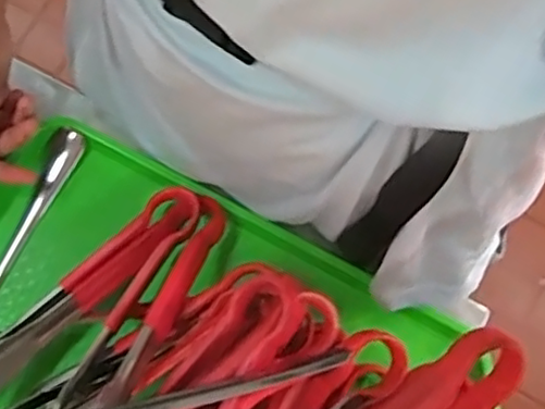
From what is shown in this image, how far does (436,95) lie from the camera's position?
11.87 inches

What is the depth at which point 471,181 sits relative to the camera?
40.0cm

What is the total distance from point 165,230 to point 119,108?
0.091m

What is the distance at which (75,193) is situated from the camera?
517 mm

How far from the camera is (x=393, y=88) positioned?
0.300m

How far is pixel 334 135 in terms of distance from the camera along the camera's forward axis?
1.197 ft

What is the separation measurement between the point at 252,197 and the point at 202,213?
6.3 centimetres

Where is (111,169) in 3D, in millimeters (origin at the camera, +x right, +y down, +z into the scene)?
(-120, -26, 515)

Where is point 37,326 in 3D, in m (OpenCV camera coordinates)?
(-0.156, 0.081, 0.458)

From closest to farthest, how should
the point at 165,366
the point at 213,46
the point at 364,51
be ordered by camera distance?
the point at 364,51 → the point at 213,46 → the point at 165,366

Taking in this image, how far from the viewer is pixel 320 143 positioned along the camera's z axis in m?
0.372

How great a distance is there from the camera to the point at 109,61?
0.439 metres

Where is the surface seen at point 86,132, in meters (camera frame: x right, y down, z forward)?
(-0.142, -0.055, 0.526)

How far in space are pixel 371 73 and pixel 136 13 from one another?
14.4 cm

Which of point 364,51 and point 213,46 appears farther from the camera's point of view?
point 213,46

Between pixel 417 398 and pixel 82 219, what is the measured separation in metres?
0.267

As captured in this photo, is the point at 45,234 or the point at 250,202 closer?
the point at 250,202

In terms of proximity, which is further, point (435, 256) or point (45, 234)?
point (45, 234)

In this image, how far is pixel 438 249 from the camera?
1.486ft

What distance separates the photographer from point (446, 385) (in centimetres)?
38.4

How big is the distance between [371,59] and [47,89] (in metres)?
0.366

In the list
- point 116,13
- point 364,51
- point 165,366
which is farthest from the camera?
point 165,366

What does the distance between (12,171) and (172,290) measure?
5.88 inches
